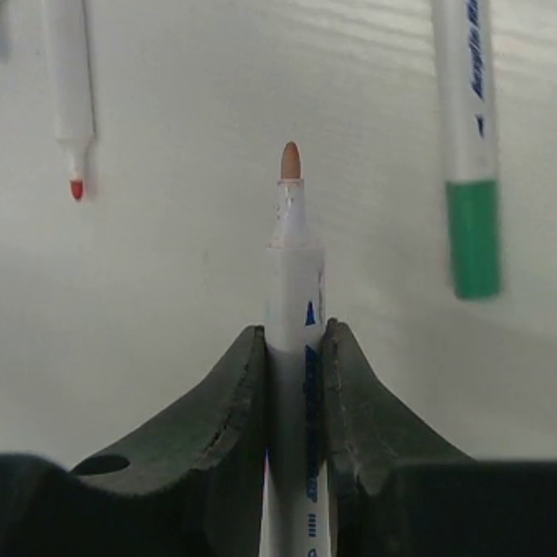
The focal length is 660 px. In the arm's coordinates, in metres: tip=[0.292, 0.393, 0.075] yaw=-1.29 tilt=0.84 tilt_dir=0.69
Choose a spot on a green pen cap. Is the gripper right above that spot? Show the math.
Green pen cap: pixel (473, 238)
Going straight down, the gripper lands at: (365, 306)
Offset right in the image ≈ 0.032 m
Offset up in the image ≈ 0.021 m
Image right, in the arm's axes = (cos(yaw), sin(yaw)) = (cos(-1.29), sin(-1.29)) = (0.277, -0.961)
Image up, in the arm's axes = (-sin(yaw), cos(yaw)) = (0.961, 0.277)
Move = offset right × image right + offset up × image up = 0.032 × (0.277, -0.961) + 0.021 × (0.961, 0.277) = (0.029, -0.025) m
New position = tip + move = (0.292, 0.393) + (0.029, -0.025) = (0.321, 0.368) m
Length of the move = √(0.029² + (-0.025)²) = 0.038 m
Lined up (within 0.02 m)? 0.038 ≥ 0.02, so no
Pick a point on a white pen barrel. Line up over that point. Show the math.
White pen barrel: pixel (293, 288)
Going straight down, the gripper lands at: (365, 306)
Offset right in the image ≈ 0.009 m, after correcting for the viewing angle (in raw pixels, the point is left of the landing spot)
Offset up in the image ≈ 0.015 m
Image right, in the arm's axes = (cos(yaw), sin(yaw)) = (cos(-1.29), sin(-1.29)) = (0.277, -0.961)
Image up, in the arm's axes = (-sin(yaw), cos(yaw)) = (0.961, 0.277)
Move = offset right × image right + offset up × image up = 0.009 × (0.277, -0.961) + 0.015 × (0.961, 0.277) = (0.017, -0.004) m
New position = tip + move = (0.292, 0.393) + (0.017, -0.004) = (0.309, 0.389) m
Length of the move = √(0.017² + (-0.004)²) = 0.017 m
Lined up before the move (within 0.02 m)? 0.017 < 0.02, so yes
